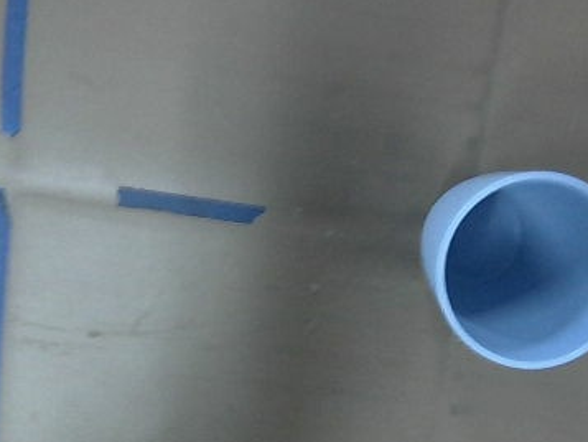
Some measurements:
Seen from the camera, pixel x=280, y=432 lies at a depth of 41.0 centimetres.
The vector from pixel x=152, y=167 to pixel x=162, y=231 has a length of 3.3 centimetres.
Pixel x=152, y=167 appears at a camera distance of 39.4 centimetres.
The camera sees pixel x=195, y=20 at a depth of 38.5 centimetres.
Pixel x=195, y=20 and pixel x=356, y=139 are 9.9 centimetres apart.
